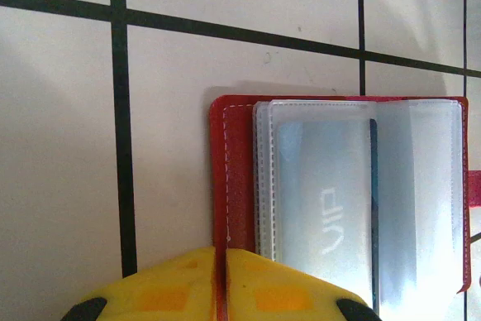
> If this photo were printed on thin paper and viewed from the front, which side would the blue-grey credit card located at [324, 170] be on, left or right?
right
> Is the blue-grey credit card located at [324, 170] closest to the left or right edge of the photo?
right
